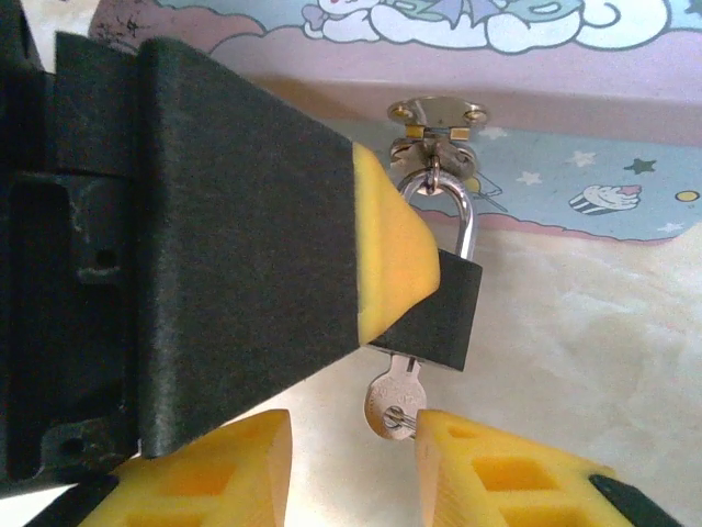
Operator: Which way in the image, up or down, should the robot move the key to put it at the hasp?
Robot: up
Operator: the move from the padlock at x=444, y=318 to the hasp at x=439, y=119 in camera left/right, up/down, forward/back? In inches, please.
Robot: left by 0.1 inches, up by 1.9 inches, back by 0.2 inches
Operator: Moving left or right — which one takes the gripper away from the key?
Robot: left
